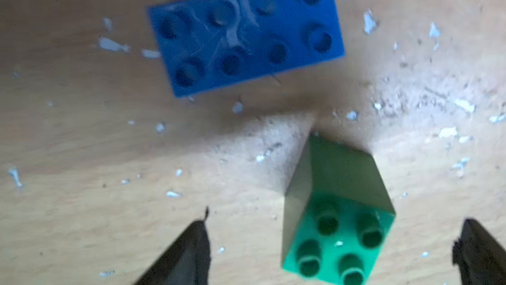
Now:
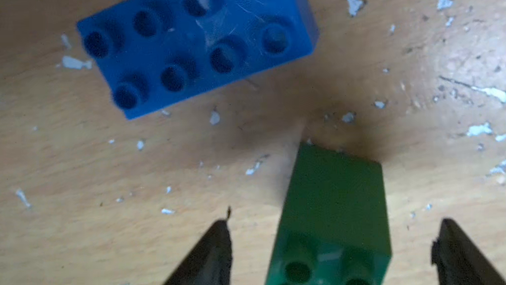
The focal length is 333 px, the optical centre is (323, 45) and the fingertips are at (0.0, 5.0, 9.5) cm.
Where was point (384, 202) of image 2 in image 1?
[382, 181]
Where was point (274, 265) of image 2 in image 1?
[306, 220]
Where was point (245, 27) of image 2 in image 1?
[297, 28]
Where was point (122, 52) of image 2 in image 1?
[189, 36]
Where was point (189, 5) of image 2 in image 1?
[254, 5]
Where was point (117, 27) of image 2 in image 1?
[188, 15]
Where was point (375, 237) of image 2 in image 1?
[381, 202]
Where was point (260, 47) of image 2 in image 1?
[308, 46]
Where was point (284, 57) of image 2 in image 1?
[326, 56]
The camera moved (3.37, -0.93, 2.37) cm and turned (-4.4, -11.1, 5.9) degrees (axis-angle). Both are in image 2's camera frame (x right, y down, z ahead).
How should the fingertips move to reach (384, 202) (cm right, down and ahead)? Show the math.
In image 1: (382, 181)
Lens distortion: small
Corrected for the turn = (382, 181) rotated by (4.4, 11.1, -5.9) degrees = (462, 149)
Disparity in x = 462 - 384 = 78 px
Pixels from centre = 462 - 323 = 139 px
Depth = (focal length · move right - pixels from centre · move ahead) / disparity = (333 · 3.37 - 139 · 2.37) / 78 = (1122.21 - 329.43) / 78 = 792.78 / 78 = 10.2 cm
Right of the camera ≈ 1.8 cm
Down from the camera ≈ 4.4 cm
Offset = (right, down, depth) - fingertips = (1.8, 4.4, 10.2) - (0.0, 5.0, 9.5) = (1.8, -0.6, 0.7) cm
Between the fingers? maybe
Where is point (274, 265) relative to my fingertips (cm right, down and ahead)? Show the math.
In image 1: (306, 220)
Lens distortion: small
Corrected for the turn = (306, 220) rotated by (4.4, 11.1, -5.9) degrees = (387, 188)
Disparity in x = 387 - 274 = 113 px
Pixels from centre = 387 - 323 = 64 px
Depth = (focal length · move right - pixels from centre · move ahead) / disparity = (333 · 3.37 - 64 · 2.37) / 113 = (1122.21 - 151.68) / 113 = 970.53 / 113 = 8.6 cm
Right of the camera ≈ -1.3 cm
Down from the camera ≈ 5.3 cm
Offset = (right, down, depth) - fingertips = (-1.3, 5.3, 8.6) - (0.0, 5.0, 9.5) = (-1.3, 0.3, -0.9) cm
Between the fingers? yes
